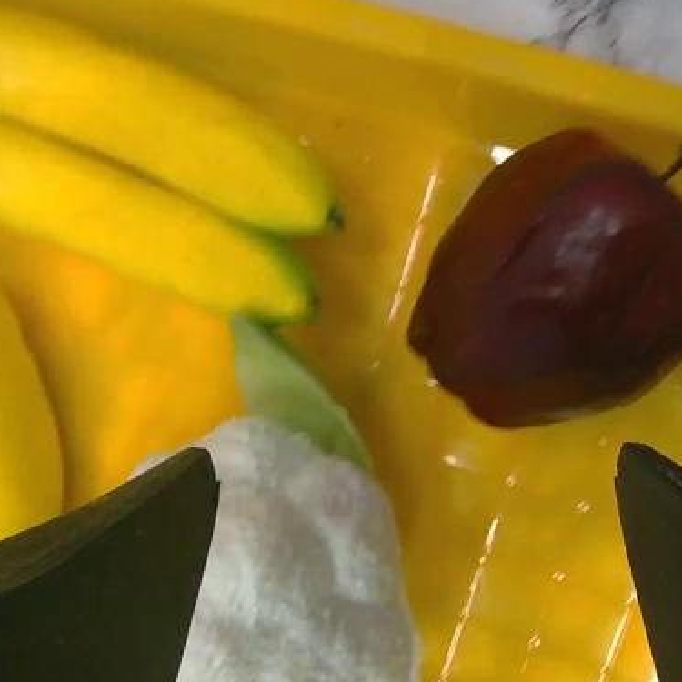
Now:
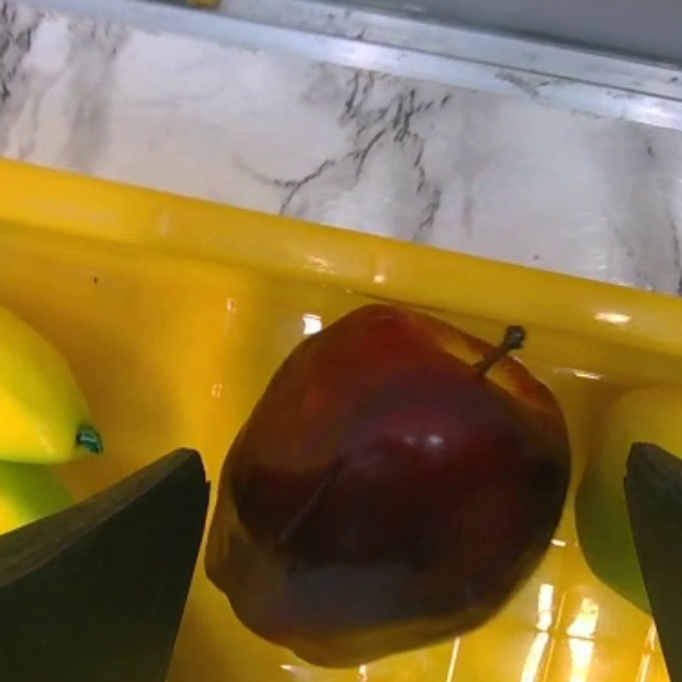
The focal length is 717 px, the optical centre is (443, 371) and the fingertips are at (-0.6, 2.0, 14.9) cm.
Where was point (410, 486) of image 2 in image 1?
[593, 248]
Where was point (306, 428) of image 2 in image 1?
[511, 203]
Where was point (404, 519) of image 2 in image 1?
[585, 274]
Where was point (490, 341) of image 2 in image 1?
[666, 166]
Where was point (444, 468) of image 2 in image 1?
[622, 237]
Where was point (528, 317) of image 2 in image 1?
out of view
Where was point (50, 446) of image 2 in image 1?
[308, 217]
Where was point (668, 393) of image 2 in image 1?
out of view
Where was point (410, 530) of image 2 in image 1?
[588, 284]
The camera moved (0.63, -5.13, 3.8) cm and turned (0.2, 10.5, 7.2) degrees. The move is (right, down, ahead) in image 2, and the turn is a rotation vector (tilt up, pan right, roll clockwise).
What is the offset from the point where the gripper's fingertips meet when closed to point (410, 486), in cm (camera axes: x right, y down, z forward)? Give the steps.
Match in image 1: (593, 248)
Lens distortion: small
With the camera's turn undone = (593, 248) rotated by (-0.2, -10.5, -7.2) degrees = (444, 244)
Parallax in y = 244 - 486 = -242 px
Pixels from centre = 244 - 371 = -127 px
Depth = (focal length * move down - pixels from centre * move ahead) / parallax = (717 * (-5.13) - (-127) * 3.8) / (-242) = (-3678.21 - (-482.6)) / (-242) = -3195.61 / (-242) = 13.2 cm
Right of the camera = (x - centre x) * depth / focal length = (410 - 443) * 13.2 / 717 = -0.6 cm
Down from the camera = (y - centre y) * depth / focal length = (486 - 371) * 13.2 / 717 = 2.1 cm
Offset = (right, down, depth) - fingertips = (-0.6, 2.1, 13.2) - (-0.6, 2.0, 14.9) = (0.0, 0.1, -1.7) cm
Between the fingers? maybe
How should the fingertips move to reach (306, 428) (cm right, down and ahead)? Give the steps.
Match in image 1: (511, 203)
Lens distortion: small
With the camera's turn undone = (511, 203) rotated by (-0.2, -10.5, -7.2) degrees = (358, 206)
Parallax in y = 206 - 428 = -222 px
Pixels from centre = 206 - 371 = -165 px
Depth = (focal length * move down - pixels from centre * move ahead) / parallax = (717 * (-5.13) - (-165) * 3.8) / (-222) = (-3678.21 - (-627)) / (-222) = -3051.21 / (-222) = 13.7 cm
Right of the camera = (x - centre x) * depth / focal length = (306 - 443) * 13.7 / 717 = -2.6 cm
Down from the camera = (y - centre y) * depth / focal length = (428 - 371) * 13.7 / 717 = 1.1 cm
Offset = (right, down, depth) - fingertips = (-2.6, 1.1, 13.7) - (-0.6, 2.0, 14.9) = (-2.0, -0.9, -1.2) cm
Between the fingers? maybe
